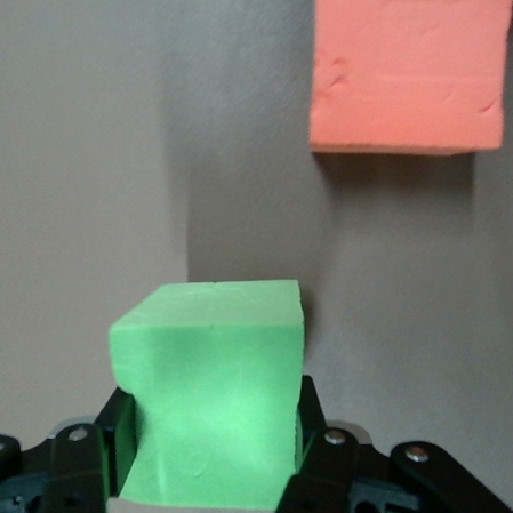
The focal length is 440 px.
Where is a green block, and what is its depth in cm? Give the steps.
Pixel: (208, 353)
Endpoints: (133, 394), (298, 394)
Size in the image = 298 - 133 = 165 px
Real size: about 4.9 cm
Distance = focal length * real size / size in the image = 440 * 4.9 / 165 = 13.1 cm
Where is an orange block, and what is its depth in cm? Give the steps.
Pixel: (410, 53)
Endpoints: (314, 56), (504, 60)
Size in the image = sqrt((504 - 314)^2 + (60 - 56)^2) = 190 px
Real size: about 5.7 cm
Distance = focal length * real size / size in the image = 440 * 5.7 / 190 = 13.2 cm
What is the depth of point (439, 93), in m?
0.137
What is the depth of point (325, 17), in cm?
13.8
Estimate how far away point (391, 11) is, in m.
0.136
